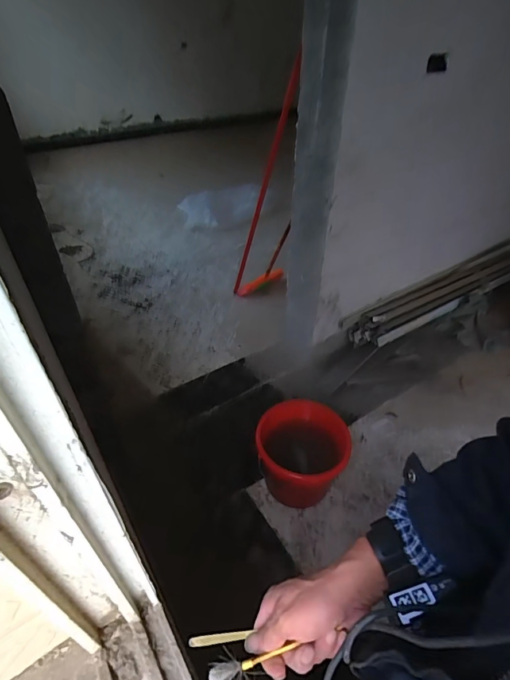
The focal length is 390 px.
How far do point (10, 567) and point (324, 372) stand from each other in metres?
1.536

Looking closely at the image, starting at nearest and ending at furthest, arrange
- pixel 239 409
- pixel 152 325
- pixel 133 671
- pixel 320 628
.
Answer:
1. pixel 320 628
2. pixel 133 671
3. pixel 239 409
4. pixel 152 325

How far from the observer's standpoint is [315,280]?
67.16 inches

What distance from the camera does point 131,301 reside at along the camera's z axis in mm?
2091

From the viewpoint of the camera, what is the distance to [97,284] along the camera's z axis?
7.280 ft

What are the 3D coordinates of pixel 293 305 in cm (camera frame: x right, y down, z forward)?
(17.8, -16.2, 182.9)

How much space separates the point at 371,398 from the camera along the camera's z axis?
1646mm

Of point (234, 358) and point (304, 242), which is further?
point (234, 358)

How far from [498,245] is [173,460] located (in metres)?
2.175

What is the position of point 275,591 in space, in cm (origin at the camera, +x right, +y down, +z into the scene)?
(2.1, 25.9, 40.3)

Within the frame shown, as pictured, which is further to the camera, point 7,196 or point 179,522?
point 179,522

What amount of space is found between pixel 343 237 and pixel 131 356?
1077 millimetres

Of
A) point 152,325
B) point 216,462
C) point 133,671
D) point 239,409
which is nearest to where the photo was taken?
point 133,671

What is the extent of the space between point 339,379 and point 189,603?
3.267 feet

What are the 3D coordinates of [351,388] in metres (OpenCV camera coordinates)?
(0.414, 0.208, 1.681)

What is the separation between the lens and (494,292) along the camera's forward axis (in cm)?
213.2

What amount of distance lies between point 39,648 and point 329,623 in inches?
12.43

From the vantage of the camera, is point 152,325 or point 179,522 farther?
point 152,325

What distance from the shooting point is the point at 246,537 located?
4.000 ft

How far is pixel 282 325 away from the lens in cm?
198.5

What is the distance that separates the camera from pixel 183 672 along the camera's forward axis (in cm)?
40.3

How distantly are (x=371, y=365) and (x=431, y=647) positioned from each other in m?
1.576

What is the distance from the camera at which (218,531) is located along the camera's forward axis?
1.210 metres
